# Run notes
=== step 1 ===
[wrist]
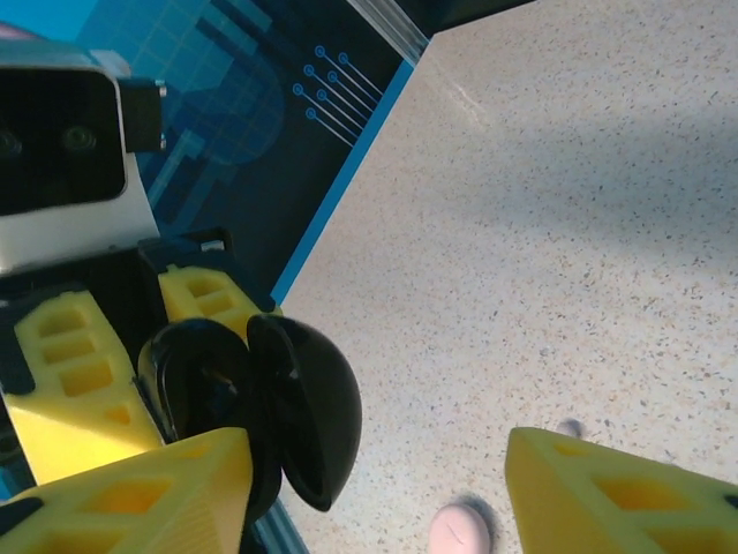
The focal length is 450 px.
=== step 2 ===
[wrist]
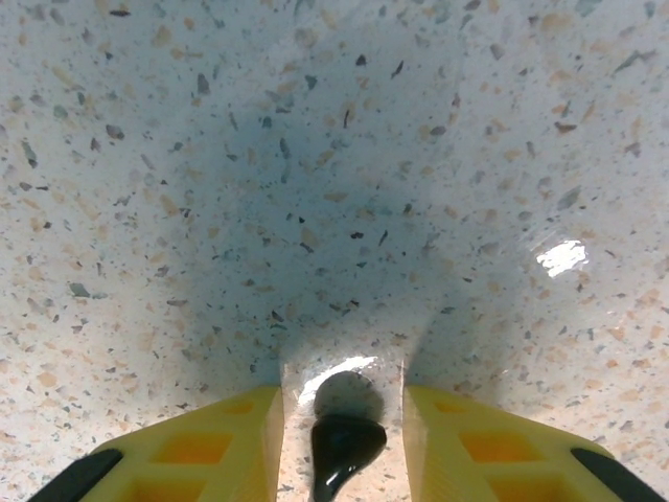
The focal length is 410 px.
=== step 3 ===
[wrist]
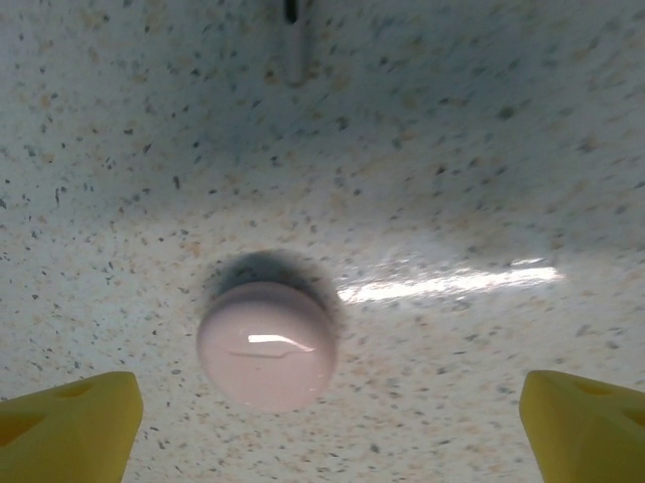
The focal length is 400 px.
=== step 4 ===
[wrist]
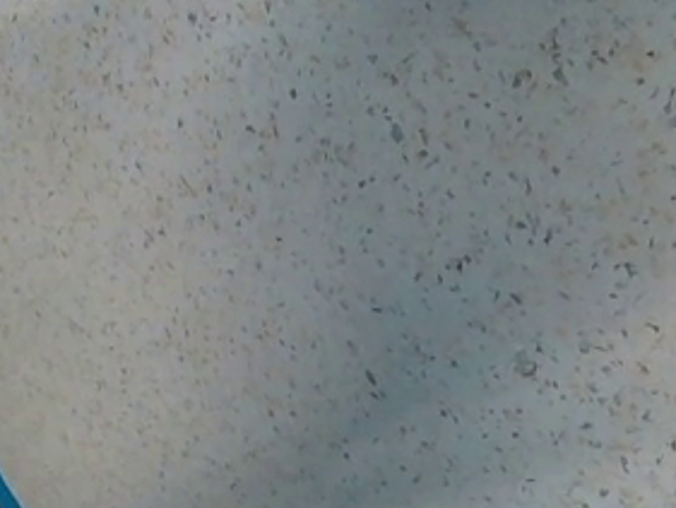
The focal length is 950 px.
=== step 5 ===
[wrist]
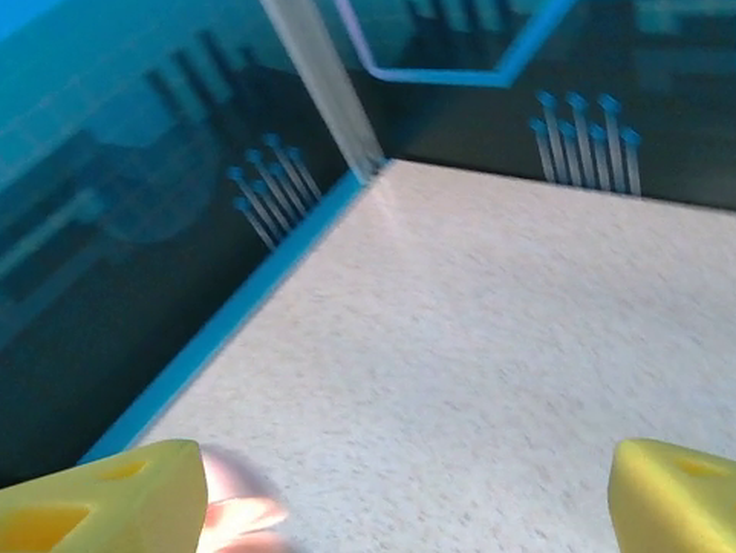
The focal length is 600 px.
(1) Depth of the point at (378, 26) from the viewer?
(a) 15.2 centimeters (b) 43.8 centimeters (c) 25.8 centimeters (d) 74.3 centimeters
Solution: d
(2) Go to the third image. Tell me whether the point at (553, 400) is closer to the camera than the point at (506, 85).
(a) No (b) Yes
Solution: b
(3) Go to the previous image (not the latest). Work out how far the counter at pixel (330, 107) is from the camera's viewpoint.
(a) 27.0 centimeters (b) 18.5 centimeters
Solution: a
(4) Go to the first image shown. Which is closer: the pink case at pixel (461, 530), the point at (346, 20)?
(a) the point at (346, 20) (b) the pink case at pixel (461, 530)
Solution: b
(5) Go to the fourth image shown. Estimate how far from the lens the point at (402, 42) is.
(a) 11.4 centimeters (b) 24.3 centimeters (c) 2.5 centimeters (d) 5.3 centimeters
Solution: b
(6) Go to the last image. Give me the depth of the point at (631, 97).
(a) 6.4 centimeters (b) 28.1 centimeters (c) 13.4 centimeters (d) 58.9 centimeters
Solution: d
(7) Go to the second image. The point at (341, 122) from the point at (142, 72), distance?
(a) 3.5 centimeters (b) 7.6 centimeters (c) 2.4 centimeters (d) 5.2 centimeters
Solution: a
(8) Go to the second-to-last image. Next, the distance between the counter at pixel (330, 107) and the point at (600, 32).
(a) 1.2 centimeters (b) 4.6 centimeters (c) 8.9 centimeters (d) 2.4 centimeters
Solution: c
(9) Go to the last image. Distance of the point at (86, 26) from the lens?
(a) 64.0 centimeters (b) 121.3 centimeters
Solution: a
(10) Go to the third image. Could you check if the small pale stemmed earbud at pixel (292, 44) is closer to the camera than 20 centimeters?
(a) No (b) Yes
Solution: b
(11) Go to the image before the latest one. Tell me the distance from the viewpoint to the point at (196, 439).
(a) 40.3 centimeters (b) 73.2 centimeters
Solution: a
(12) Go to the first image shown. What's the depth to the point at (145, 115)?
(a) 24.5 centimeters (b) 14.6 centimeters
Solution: b
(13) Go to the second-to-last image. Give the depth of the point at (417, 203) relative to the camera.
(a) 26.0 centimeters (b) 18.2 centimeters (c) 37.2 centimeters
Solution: a
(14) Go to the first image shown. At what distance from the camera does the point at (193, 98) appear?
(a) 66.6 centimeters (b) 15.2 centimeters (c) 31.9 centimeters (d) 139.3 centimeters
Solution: a
